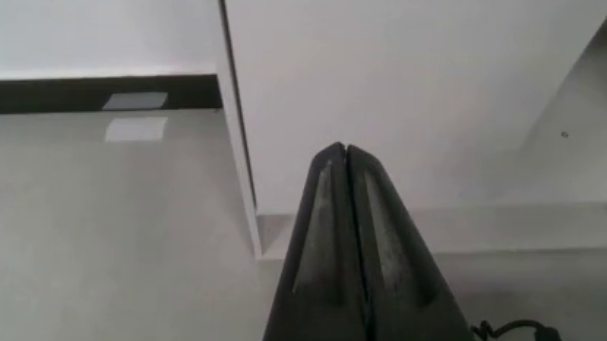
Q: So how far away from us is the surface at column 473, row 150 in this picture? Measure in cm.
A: ~48.7 centimeters
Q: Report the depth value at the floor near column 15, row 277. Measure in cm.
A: ~61.5 centimeters
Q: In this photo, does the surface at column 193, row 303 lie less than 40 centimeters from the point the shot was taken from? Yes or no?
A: no
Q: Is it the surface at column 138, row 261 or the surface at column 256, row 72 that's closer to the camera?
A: the surface at column 256, row 72
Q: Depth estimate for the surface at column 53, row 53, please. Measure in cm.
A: ~69.3 centimeters
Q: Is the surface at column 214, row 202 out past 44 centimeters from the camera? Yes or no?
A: yes
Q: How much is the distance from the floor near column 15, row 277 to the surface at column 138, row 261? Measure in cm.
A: ~15.6 centimeters
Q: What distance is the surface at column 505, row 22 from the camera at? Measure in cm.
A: ~35.7 centimeters
